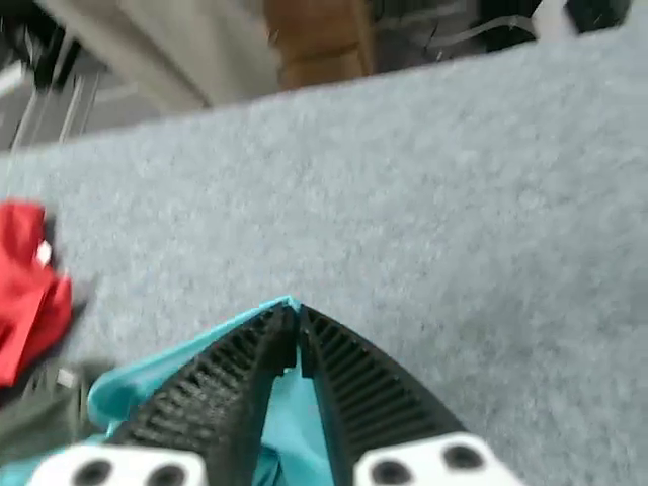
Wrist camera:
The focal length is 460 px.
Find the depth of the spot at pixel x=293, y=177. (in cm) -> Approximately 44.0 centimetres.
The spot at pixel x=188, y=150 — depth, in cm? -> Approximately 50.9 centimetres.
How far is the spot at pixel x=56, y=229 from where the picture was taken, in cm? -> Approximately 54.0 centimetres.
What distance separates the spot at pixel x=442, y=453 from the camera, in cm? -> Approximately 7.7 centimetres.
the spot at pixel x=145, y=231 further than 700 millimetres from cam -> No.
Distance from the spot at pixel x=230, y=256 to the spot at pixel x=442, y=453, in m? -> Approximately 0.371 metres.
